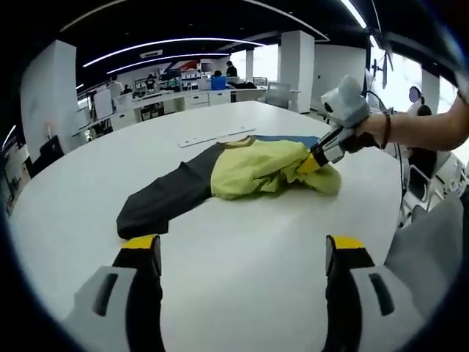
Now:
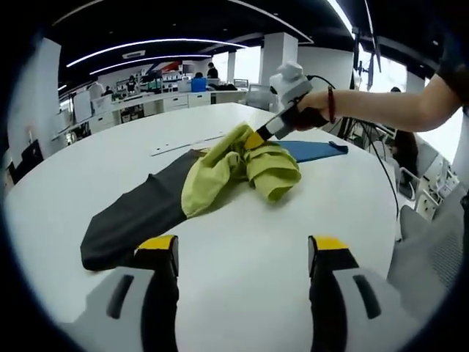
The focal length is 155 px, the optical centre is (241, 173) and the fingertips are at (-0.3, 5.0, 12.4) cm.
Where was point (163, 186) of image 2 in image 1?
[194, 172]
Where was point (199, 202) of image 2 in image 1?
[229, 188]
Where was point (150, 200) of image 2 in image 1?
[181, 183]
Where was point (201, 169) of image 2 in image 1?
[229, 160]
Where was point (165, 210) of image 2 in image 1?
[195, 191]
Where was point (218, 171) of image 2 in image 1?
[248, 164]
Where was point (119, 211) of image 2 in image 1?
[153, 191]
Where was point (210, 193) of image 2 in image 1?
[240, 181]
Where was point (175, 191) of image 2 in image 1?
[205, 176]
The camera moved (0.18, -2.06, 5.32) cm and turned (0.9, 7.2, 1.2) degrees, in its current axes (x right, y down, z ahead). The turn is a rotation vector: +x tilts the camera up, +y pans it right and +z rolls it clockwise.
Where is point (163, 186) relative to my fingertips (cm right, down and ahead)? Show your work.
In image 1: (194, 172)
Lens distortion: too large to triangulate
Depth by eye ≈ 27.0 cm
Right of the camera ≈ -14.9 cm
Down from the camera ≈ 2.5 cm
Offset = (right, down, depth) - fingertips = (-14.9, 2.5, 27.0) - (-0.3, 5.0, 12.4) = (-14.6, -2.5, 14.6) cm
Between the fingers? no
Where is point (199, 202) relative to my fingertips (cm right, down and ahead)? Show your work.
In image 1: (229, 188)
Lens distortion: too large to triangulate
Depth by eye ≈ 23.4 cm
Right of the camera ≈ -6.5 cm
Down from the camera ≈ 4.6 cm
Offset = (right, down, depth) - fingertips = (-6.5, 4.6, 23.4) - (-0.3, 5.0, 12.4) = (-6.2, -0.4, 11.0) cm
Between the fingers? no
